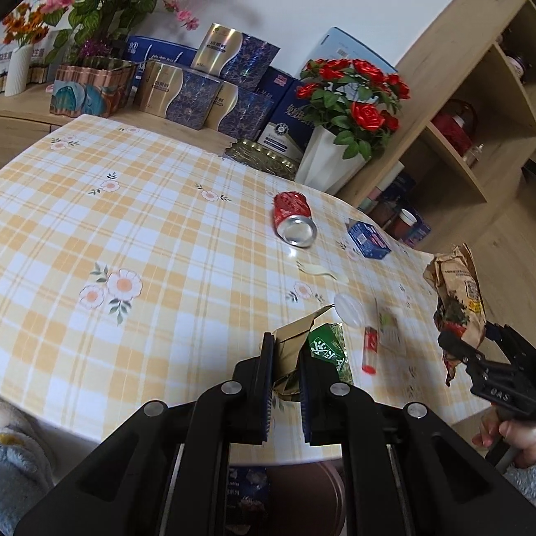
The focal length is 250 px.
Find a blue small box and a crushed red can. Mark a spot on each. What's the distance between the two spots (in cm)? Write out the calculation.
Blue small box: pixel (371, 244), depth ≈ 54.2 cm
Crushed red can: pixel (296, 227), depth ≈ 39.2 cm
Offset across the image ≈ 17.7 cm
Depth offset = 54.2 − 39.2 = 15.0 cm
Distance = √(offset across the image² + depth offset²) = √(17.7² + 15.0²) = 23.2 cm
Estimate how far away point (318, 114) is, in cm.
54.8
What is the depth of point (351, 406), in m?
0.066
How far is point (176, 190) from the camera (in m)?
0.361
